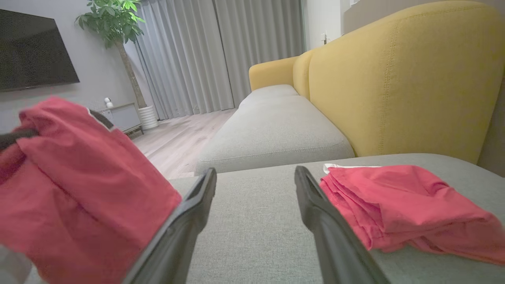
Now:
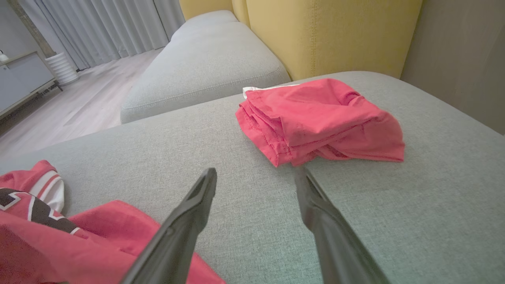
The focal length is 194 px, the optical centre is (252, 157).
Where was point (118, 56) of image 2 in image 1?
[191, 113]
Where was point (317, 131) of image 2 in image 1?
[418, 223]
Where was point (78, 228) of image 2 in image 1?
hidden
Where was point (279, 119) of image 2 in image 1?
[377, 205]
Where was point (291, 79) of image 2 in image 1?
[355, 152]
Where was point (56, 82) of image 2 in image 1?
[140, 127]
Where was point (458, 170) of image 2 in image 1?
out of view
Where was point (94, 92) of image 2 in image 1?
[168, 139]
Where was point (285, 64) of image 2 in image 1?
[349, 138]
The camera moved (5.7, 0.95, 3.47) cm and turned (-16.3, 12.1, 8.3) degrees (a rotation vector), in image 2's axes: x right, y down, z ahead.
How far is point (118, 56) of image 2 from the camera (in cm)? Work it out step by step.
Match in image 1: (191, 113)
Lens distortion: small
Without the rotation = (191, 113) rotated by (16.3, -12.1, -8.3) degrees = (119, 56)
Shift in x = 119 - 118 = 1 px, too small to triangulate
Depth by eye ≈ 317.9 cm
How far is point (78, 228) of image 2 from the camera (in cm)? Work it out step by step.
Match in image 1: hidden, so can't triangulate
Depth by eye ≈ 18.0 cm
